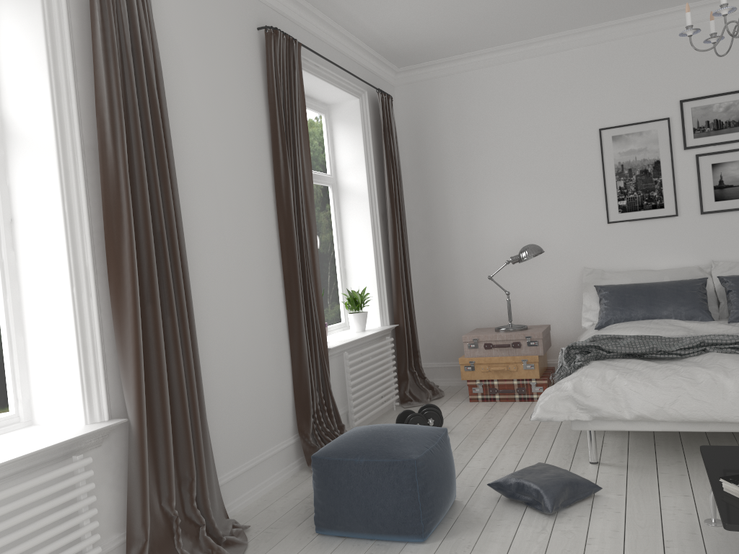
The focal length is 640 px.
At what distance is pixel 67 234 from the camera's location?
251cm

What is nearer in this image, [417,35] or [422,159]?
[417,35]

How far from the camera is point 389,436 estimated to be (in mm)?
2915

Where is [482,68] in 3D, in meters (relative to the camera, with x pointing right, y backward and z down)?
(1.02, -5.80, -1.89)

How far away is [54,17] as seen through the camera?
2.52 meters

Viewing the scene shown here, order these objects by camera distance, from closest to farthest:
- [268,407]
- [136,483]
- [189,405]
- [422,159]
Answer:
[136,483], [189,405], [268,407], [422,159]

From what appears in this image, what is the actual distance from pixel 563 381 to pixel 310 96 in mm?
3031

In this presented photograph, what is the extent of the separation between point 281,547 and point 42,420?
1138mm

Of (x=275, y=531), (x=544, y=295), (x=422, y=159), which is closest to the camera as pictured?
(x=275, y=531)

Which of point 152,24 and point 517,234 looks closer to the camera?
point 152,24

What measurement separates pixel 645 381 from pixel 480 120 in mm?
3247

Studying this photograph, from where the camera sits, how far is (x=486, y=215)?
231 inches

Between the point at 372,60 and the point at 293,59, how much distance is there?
1.64 m

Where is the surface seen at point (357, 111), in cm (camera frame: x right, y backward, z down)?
(-10, -541, -140)

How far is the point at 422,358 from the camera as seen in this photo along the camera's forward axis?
617 centimetres

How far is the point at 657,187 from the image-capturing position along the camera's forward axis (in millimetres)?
5295

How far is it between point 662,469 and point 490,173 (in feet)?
10.5

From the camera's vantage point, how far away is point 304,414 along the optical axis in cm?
391

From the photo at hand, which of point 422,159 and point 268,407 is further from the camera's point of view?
point 422,159

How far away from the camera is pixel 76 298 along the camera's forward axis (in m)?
2.51

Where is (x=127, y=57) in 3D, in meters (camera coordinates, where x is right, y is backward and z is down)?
(-1.00, -2.66, -0.91)

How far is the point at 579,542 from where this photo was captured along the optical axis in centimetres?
259

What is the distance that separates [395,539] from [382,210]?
10.9 feet
